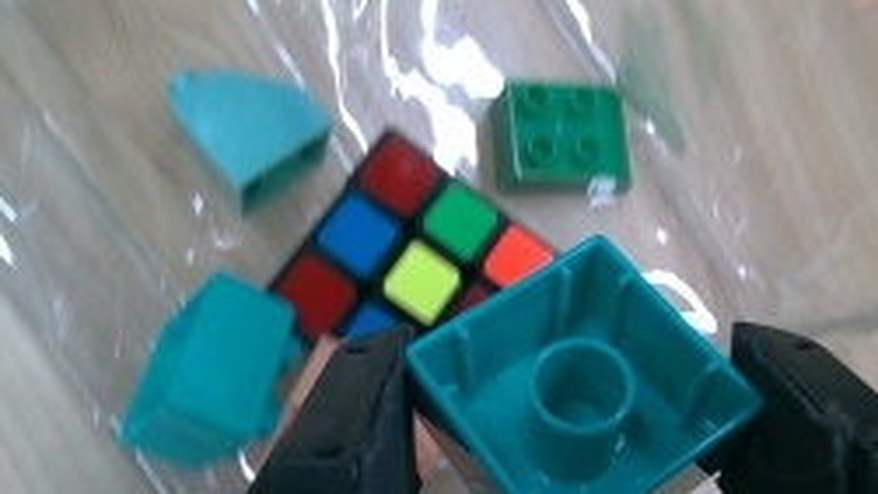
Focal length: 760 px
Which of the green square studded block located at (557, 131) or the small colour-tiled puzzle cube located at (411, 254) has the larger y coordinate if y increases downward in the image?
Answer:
the small colour-tiled puzzle cube
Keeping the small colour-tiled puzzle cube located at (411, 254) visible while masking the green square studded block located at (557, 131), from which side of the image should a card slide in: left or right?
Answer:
right
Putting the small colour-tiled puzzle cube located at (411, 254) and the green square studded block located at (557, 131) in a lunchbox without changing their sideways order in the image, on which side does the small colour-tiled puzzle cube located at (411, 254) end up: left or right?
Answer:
left
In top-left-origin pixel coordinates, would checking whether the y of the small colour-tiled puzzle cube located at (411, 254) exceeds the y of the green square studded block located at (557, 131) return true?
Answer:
yes
